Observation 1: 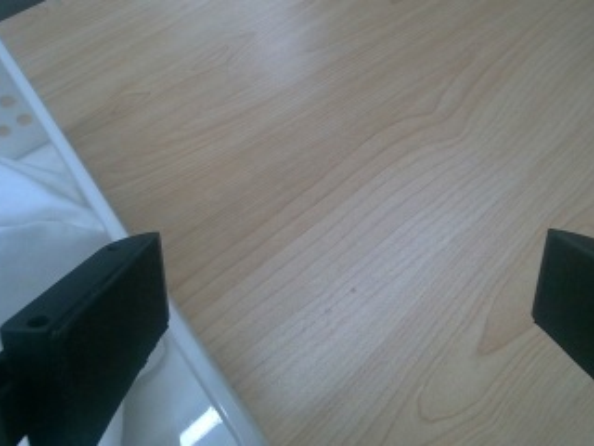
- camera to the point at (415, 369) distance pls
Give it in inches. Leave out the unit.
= 7.6
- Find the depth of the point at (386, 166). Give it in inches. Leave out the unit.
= 10.0
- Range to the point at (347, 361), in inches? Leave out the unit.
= 7.8
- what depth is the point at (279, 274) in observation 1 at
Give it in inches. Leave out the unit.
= 8.9
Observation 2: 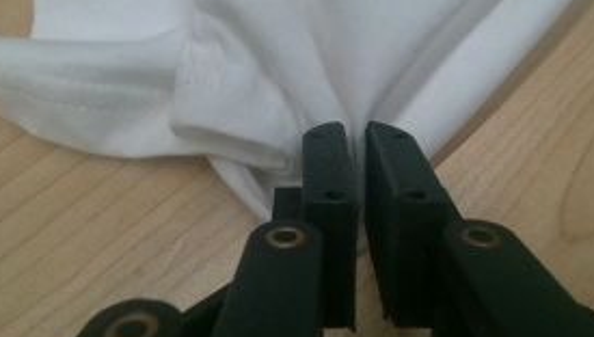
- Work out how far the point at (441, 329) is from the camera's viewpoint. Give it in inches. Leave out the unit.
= 2.9
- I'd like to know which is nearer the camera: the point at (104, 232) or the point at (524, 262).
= point at (524, 262)
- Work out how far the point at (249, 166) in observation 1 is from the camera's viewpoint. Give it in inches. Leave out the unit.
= 10.4
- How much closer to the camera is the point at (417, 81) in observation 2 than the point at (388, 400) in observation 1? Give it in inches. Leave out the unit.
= 3.0
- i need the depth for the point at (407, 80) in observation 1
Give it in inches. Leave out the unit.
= 11.3
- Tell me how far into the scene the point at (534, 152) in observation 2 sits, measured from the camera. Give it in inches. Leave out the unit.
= 4.6
